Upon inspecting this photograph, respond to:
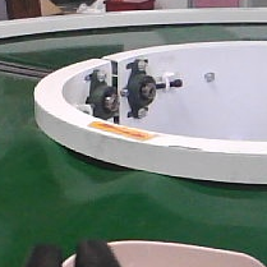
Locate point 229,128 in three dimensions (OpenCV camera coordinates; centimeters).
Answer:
(17.2, -0.9, 117.4)

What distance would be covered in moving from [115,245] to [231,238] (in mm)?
154

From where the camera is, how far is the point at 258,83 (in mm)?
1169

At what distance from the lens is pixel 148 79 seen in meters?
1.092

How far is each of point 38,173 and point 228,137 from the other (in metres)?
0.578

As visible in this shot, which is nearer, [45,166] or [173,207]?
[173,207]

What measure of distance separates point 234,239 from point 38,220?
0.559 ft

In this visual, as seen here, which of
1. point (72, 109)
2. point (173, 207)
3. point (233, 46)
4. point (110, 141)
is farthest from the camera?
point (233, 46)

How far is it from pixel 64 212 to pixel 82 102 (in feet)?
1.326

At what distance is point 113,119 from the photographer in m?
1.057

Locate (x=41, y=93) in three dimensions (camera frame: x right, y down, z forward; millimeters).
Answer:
(-123, -52, 826)

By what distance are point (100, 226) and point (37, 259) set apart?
0.446 m

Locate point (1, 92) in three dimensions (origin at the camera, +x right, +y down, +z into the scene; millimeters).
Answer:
(-211, -65, 990)

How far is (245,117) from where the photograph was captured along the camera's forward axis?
3.848 ft

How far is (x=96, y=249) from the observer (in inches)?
4.65

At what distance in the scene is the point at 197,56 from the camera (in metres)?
1.159

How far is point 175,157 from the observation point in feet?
2.099

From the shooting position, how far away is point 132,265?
0.416m

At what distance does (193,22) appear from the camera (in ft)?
5.490

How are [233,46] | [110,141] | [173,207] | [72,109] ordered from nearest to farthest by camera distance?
[173,207]
[110,141]
[72,109]
[233,46]

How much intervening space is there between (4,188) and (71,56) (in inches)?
27.33

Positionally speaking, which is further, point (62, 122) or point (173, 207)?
point (62, 122)

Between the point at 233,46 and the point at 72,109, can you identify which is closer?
the point at 72,109
